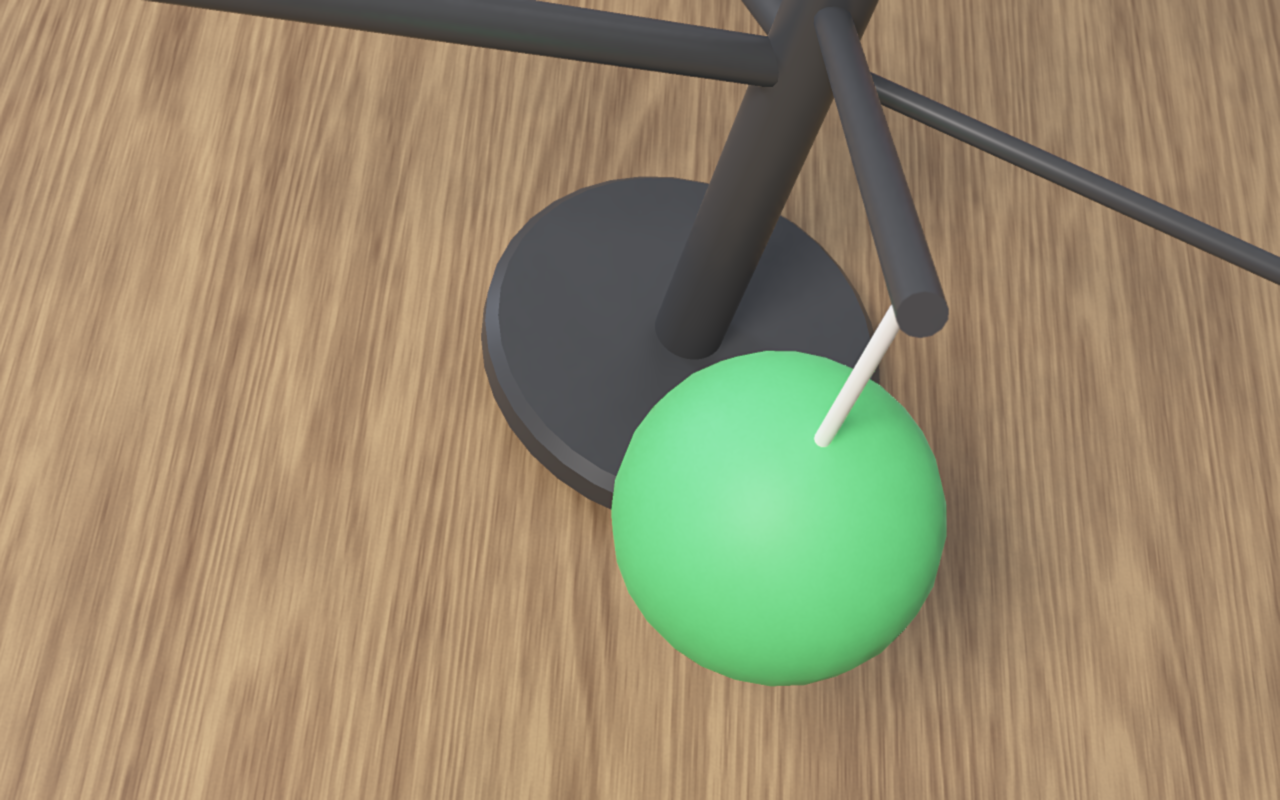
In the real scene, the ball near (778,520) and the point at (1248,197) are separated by 0.328 m, point to point.
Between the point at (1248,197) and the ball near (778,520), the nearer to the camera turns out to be the ball near (778,520).
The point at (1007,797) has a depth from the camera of 0.440 m.
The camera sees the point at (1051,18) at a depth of 0.594 m.
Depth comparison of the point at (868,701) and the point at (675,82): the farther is the point at (675,82).
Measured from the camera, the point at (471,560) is 0.442 m away.
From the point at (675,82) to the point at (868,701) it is 0.203 m.
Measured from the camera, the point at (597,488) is 0.449 m away.
